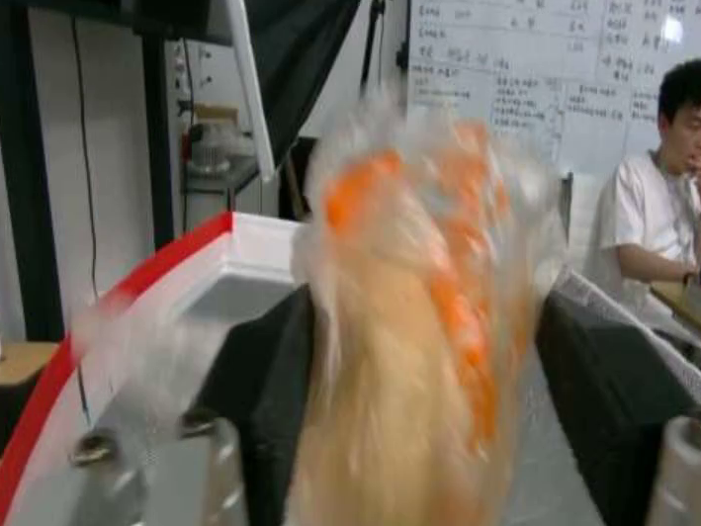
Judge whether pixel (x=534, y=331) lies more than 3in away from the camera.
Yes.

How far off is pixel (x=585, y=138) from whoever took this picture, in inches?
90.8in.

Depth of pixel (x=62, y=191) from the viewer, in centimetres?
96.3cm.

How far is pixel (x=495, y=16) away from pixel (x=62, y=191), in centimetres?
190.8cm.

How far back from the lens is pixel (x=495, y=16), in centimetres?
221.6cm.

